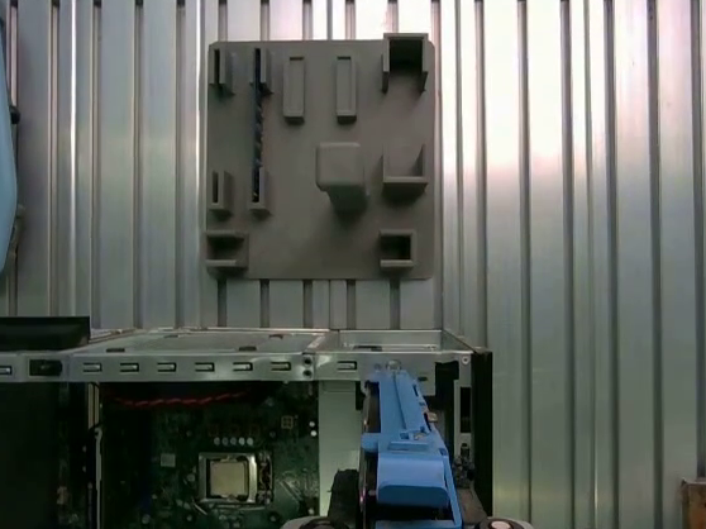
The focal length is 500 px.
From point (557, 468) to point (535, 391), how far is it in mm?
73

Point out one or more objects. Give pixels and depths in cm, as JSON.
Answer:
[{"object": "grey fixture plate", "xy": [322, 165], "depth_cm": 31.8}, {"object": "slatted table", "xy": [599, 165], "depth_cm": 45.1}]

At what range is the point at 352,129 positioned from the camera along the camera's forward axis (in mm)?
454

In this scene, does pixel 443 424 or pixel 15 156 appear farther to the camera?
pixel 15 156

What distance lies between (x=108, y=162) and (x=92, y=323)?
15.0 centimetres

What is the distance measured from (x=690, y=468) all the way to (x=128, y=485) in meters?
0.492

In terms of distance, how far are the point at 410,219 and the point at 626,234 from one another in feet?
0.651

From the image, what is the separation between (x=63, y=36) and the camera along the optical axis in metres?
0.482

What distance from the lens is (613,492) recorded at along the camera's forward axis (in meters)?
0.436

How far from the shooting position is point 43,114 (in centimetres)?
48.0

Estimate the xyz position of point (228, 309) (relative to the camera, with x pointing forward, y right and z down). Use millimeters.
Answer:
(461, -114, 41)

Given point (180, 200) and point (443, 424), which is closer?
point (443, 424)

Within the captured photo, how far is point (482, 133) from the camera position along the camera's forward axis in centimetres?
45.9

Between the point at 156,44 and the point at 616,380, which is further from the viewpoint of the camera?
the point at 156,44

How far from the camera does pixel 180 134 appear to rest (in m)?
0.472

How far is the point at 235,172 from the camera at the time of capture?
459mm

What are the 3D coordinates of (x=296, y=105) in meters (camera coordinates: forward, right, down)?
(0.451, -0.050, -0.141)

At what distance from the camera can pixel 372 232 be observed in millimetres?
452
